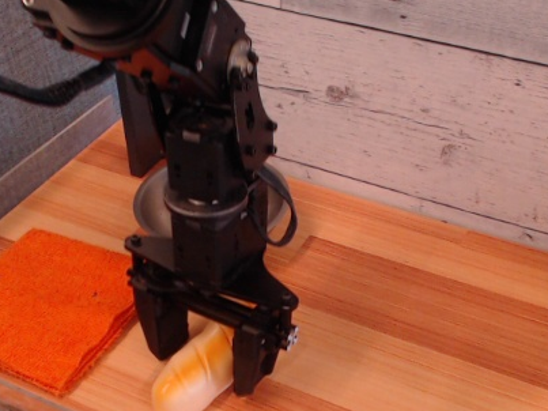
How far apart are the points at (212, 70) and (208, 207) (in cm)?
7.6
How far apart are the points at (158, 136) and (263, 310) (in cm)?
9.8
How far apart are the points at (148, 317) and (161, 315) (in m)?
0.007
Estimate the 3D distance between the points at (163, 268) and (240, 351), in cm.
5.8
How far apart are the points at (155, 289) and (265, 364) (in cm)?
7.2
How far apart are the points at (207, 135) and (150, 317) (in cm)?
11.9
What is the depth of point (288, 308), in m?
0.399
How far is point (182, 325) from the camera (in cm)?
47.1
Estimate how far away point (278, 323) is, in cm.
41.2
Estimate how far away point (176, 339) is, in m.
0.469
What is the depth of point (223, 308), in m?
0.424
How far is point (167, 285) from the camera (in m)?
0.437
